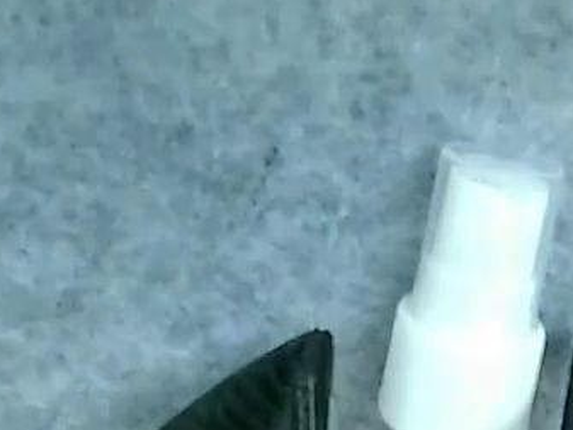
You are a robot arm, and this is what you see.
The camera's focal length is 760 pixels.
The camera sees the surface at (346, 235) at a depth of 5 inches.
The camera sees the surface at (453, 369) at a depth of 4 inches.
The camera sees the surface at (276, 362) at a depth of 4 inches.
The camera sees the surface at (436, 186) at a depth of 4 inches.
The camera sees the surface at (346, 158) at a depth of 5 inches.
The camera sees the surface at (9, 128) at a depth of 5 inches.
